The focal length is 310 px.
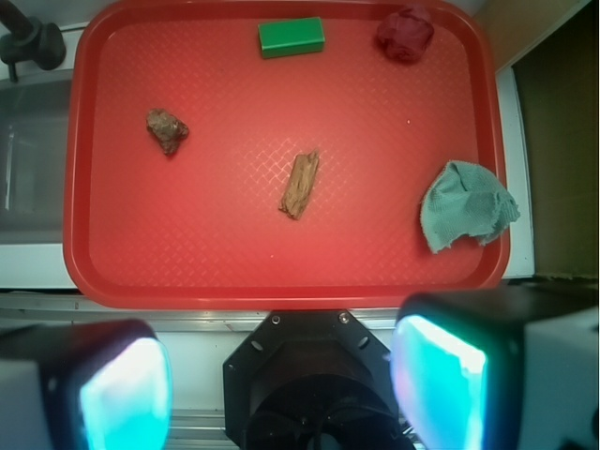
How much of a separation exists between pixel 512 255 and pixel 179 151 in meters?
0.344

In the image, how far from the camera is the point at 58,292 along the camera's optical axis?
28.8cm

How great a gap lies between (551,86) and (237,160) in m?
0.309

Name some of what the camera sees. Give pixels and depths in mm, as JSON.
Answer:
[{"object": "nearby green block", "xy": [292, 38], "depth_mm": 291}, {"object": "red paper", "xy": [405, 35], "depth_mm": 270}]

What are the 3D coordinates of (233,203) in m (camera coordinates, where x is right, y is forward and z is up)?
(-0.048, 0.290, 0.024)

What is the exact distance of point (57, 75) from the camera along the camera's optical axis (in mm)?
297

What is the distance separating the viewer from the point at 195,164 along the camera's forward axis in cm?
29.1

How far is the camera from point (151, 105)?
11.59 inches

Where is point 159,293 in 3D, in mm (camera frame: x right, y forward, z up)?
(-113, 277, -58)

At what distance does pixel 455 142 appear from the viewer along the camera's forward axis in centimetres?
29.8

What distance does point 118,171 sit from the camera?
11.41 inches

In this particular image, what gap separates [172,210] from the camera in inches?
11.35

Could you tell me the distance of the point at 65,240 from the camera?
0.272 m

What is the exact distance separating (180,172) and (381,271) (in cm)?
21.1

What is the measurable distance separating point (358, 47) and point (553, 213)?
250 millimetres
